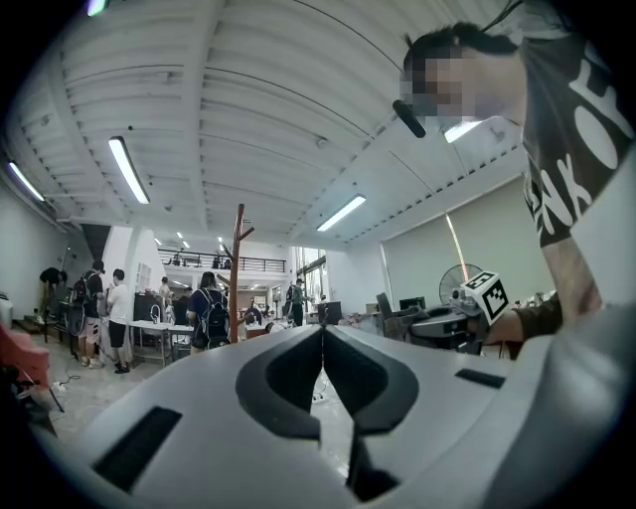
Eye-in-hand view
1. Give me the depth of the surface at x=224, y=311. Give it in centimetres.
approx. 161.1 centimetres
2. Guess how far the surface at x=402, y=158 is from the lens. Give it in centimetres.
approx. 175.0 centimetres
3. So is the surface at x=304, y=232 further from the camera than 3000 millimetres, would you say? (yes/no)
yes
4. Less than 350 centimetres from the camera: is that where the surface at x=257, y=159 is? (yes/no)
yes
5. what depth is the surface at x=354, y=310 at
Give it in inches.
approx. 170.5 inches
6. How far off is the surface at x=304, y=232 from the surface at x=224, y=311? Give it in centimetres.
approx. 272.2 centimetres
